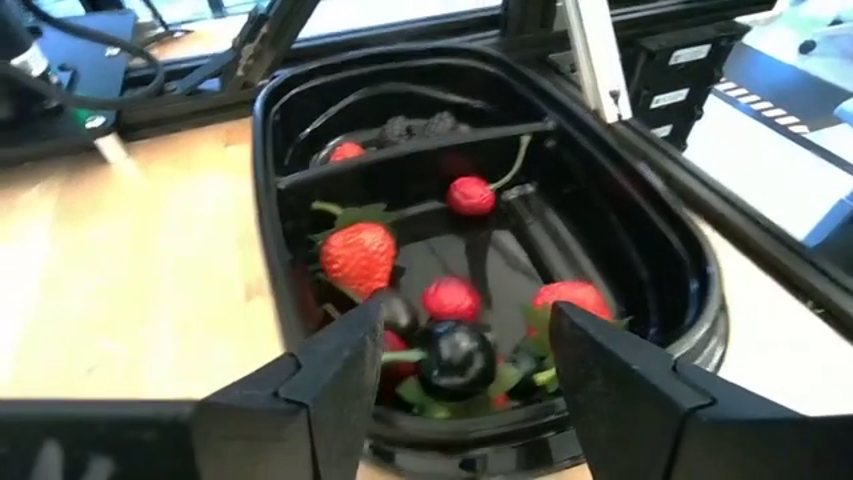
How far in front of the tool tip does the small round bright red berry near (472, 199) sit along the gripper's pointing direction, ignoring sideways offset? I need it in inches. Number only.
4.7

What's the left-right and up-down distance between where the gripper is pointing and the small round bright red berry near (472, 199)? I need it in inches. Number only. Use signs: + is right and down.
(+0.4, +0.0)

